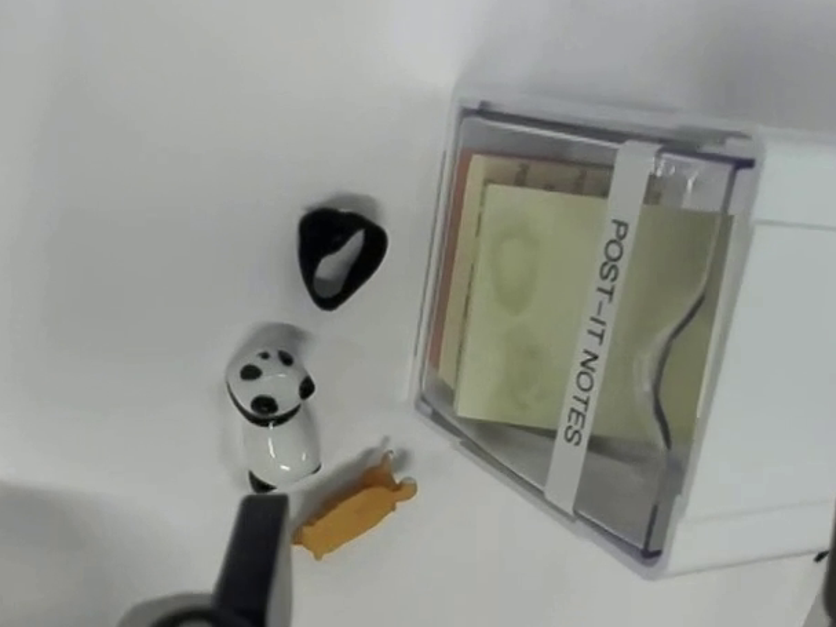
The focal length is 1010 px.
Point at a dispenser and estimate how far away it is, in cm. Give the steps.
Location: (726, 343)
Edge pixels: (689, 570), (753, 134)
Size in pixels = √((753 − 689)² + (570 − 134)²) = 441 px
True size ≈ 10.6 cm
Depth = focal length × true size ÷ size in pixels = 1010 × 10.6 ÷ 441 = 24.3 cm
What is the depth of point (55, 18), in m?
0.27
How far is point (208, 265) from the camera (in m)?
0.32
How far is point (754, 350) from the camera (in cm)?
23.6
